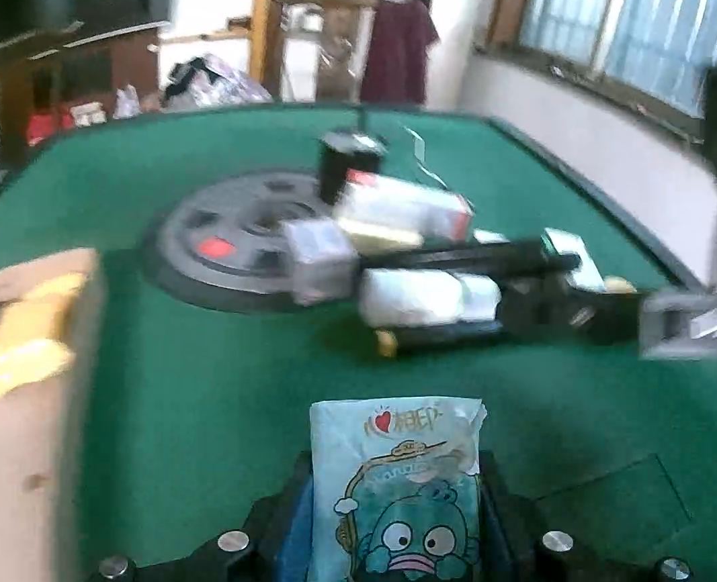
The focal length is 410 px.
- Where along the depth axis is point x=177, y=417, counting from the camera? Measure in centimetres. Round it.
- The camera is 18cm from point x=177, y=417.
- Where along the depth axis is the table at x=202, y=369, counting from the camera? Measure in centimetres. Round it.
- The camera is 20cm from the table at x=202, y=369.
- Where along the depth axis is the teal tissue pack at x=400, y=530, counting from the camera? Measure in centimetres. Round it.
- The camera is 9cm from the teal tissue pack at x=400, y=530.
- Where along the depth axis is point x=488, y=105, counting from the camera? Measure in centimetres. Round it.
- The camera is 177cm from point x=488, y=105.
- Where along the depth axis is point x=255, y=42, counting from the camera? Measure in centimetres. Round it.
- The camera is 176cm from point x=255, y=42.
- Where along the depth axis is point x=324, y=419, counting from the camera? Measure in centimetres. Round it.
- The camera is 11cm from point x=324, y=419.
